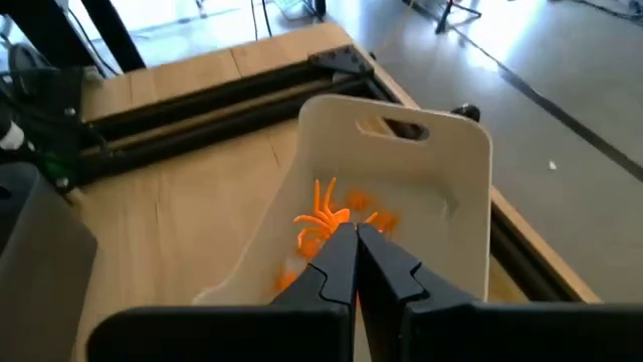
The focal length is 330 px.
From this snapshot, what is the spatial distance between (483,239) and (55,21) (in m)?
0.78

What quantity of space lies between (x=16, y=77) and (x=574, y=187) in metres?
1.72

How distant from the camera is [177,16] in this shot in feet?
8.13

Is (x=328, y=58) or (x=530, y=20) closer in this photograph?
(x=328, y=58)

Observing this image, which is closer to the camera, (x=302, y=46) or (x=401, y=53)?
(x=302, y=46)

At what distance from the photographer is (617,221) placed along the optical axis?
126.4cm

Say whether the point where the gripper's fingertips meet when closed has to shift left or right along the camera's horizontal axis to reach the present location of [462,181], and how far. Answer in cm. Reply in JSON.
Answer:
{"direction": "right", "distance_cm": 9.5}

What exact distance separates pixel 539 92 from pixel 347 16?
137.3 cm

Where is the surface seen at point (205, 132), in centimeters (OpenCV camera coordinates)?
(-12.6, -5.1, 33.6)

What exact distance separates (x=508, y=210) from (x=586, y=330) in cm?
26.1

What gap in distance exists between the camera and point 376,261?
0.251 ft

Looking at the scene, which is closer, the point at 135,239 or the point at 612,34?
the point at 135,239

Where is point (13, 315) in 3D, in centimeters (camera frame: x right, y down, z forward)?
(-17.3, 7.3, 17.9)

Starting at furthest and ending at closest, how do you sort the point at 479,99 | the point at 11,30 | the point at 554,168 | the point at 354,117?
the point at 479,99
the point at 554,168
the point at 11,30
the point at 354,117

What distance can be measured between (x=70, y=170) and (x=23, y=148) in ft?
0.13

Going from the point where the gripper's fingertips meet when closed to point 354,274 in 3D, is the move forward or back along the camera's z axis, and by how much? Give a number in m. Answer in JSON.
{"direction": "back", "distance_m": 0.037}

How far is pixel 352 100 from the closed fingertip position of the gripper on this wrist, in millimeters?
171

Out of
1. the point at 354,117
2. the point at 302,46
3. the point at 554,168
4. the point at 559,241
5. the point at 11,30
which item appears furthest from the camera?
the point at 554,168

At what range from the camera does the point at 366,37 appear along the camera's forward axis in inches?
85.52

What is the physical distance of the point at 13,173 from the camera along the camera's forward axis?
22.7cm

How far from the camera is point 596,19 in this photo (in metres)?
2.17

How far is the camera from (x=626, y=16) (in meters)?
2.13

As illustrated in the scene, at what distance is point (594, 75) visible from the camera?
5.961 ft

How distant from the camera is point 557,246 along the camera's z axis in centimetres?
121.0

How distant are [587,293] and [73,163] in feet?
1.41

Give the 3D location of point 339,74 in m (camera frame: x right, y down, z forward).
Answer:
(0.013, -0.125, 0.385)

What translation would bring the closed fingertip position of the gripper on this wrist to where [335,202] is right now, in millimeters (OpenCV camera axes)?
(-4, 0, 178)
